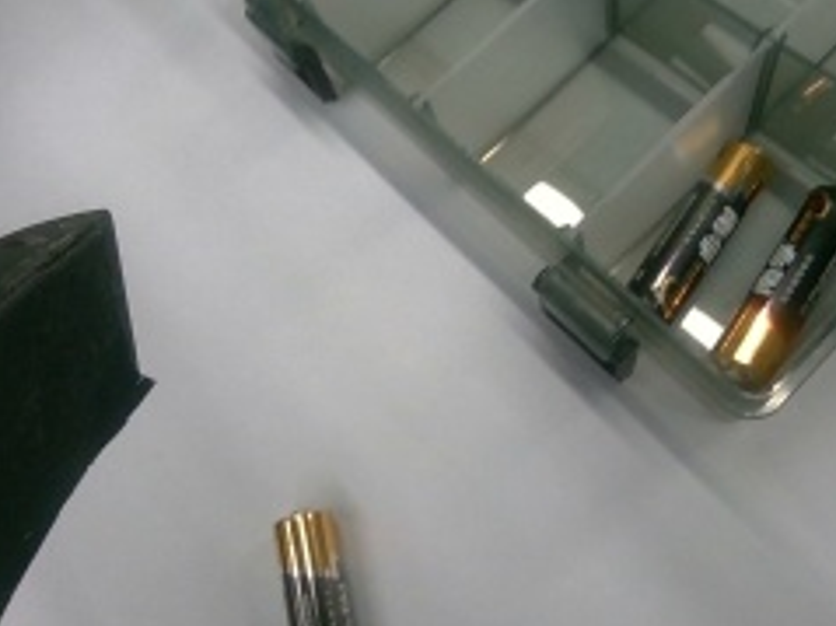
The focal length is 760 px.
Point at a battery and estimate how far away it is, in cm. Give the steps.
Location: (764, 333)
Edges: (765, 270), (813, 299)
Apparent size = sqrt((813 - 765)^2 + (299 - 270)^2) = 56 px
Physical size: about 1.2 cm
Distance = focal length * physical size / apparent size = 760 * 1.2 / 56 = 16.3 cm
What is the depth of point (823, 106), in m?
0.17
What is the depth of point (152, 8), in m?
0.26
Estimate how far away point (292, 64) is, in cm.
22.9
